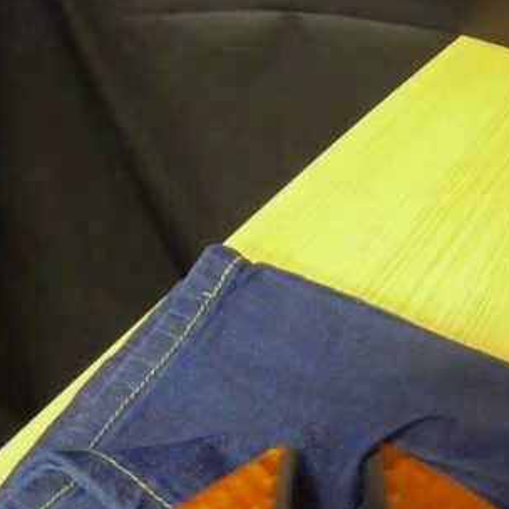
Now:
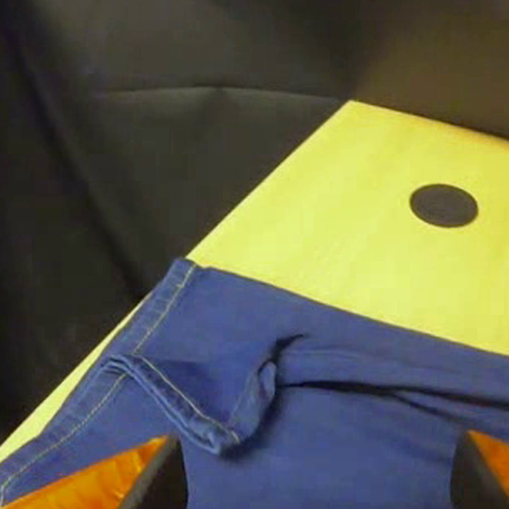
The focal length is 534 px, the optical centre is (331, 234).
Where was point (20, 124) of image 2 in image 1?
[38, 58]
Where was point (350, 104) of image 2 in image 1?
[462, 40]
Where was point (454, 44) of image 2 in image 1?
out of view
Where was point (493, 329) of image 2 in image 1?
out of view
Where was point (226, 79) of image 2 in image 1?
[301, 3]
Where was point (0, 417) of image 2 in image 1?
[2, 409]
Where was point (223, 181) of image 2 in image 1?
[290, 136]
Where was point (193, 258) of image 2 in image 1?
[236, 240]
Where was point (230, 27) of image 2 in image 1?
out of view
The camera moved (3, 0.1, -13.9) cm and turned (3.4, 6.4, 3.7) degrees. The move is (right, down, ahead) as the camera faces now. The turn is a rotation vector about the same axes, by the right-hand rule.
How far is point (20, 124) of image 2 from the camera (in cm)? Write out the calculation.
In image 1: (38, 58)
Lens distortion: too large to triangulate
Depth ≈ 54.5 cm
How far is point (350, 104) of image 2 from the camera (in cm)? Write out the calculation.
In image 1: (462, 40)
Lens distortion: too large to triangulate
Depth ≈ 53.4 cm
